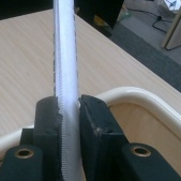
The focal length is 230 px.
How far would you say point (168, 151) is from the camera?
0.177 metres

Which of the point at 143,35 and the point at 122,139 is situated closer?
the point at 122,139

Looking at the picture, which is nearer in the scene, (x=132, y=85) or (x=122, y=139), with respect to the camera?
(x=122, y=139)

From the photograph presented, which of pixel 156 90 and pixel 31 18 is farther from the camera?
pixel 31 18

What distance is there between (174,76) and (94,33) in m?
1.160

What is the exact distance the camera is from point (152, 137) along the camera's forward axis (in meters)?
0.185

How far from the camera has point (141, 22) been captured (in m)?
1.969

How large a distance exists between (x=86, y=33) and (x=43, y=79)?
6.72 inches

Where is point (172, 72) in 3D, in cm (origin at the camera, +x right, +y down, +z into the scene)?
(50.1, -11.2, 157.5)

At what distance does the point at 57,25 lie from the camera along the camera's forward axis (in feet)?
0.412

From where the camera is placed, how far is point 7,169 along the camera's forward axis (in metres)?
0.058

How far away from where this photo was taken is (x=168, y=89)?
0.425m

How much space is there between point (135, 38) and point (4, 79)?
1535 mm

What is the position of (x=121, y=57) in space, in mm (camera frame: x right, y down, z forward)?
(56, -63, 463)

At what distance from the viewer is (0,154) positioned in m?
0.128

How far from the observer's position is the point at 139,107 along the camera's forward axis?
179mm

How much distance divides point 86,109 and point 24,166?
3.6 cm

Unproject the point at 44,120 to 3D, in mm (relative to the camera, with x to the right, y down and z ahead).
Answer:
(-17, 11, 82)

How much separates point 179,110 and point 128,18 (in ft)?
5.573

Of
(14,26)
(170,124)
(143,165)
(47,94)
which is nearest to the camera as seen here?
(143,165)

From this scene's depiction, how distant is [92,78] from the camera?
0.404 meters

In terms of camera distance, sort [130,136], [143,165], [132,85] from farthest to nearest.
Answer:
[132,85] > [130,136] > [143,165]

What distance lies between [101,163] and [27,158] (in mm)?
25
